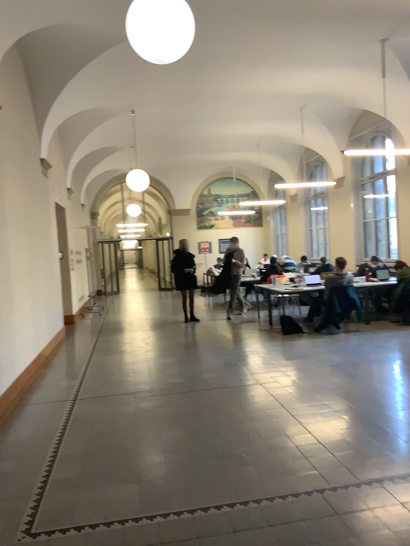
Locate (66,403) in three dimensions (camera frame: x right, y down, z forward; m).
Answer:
(-1.41, 1.39, 4.65)

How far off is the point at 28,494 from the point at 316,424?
88.7 inches

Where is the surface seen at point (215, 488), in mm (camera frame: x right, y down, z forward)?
(74, 1407, 2885)

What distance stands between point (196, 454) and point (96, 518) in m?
0.93

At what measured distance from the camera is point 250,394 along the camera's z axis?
4.63 m

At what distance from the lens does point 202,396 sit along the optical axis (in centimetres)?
465

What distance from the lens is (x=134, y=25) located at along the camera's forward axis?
311 cm

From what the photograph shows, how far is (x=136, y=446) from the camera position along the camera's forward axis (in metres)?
3.58

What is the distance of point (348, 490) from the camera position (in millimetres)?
2779

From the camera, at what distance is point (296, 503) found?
8.77 ft

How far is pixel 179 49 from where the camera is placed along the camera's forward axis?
10.9 feet

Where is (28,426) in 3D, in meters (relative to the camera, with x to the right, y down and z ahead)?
(-1.58, 1.43, 4.08)

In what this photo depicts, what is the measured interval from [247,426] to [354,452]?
2.99ft

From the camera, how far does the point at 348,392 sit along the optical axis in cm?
450

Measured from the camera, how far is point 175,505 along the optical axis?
2.72 metres
